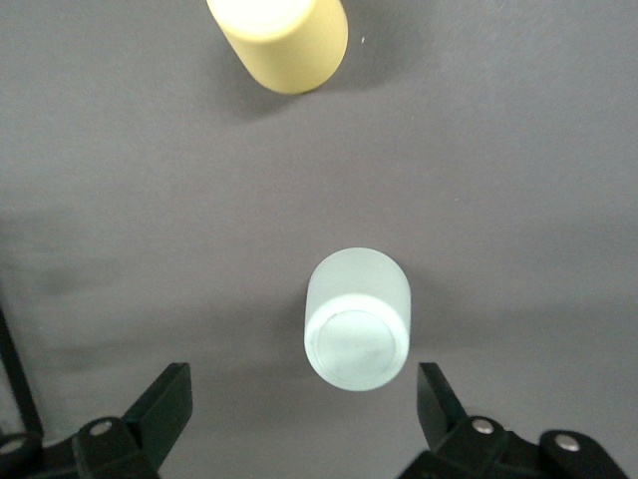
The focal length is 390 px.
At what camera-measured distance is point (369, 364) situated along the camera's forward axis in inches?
8.23

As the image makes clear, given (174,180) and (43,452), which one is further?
(174,180)

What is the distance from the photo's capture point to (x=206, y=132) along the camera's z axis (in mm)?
277

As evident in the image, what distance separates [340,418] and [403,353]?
0.134m

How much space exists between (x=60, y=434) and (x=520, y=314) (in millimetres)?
396

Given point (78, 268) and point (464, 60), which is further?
point (78, 268)

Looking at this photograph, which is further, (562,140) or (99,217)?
(99,217)

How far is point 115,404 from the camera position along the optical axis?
1.064 feet

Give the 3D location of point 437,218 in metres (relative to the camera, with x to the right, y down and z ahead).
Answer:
(0.082, -0.016, 0.274)

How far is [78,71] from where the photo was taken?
27.6 cm

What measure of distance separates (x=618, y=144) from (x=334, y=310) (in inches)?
8.76

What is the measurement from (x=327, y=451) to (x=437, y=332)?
0.444ft

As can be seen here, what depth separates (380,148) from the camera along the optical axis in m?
0.269

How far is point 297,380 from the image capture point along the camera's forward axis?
12.07 inches

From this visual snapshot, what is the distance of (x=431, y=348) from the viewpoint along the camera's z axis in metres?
0.293

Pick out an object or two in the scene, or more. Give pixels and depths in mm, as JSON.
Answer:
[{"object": "yellow cup", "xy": [282, 40], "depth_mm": 191}, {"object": "grey-green cup", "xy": [357, 331], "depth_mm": 206}]

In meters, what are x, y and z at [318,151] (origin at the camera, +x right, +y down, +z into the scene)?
(-0.002, -0.063, 0.273)

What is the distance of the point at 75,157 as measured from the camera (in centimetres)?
28.8
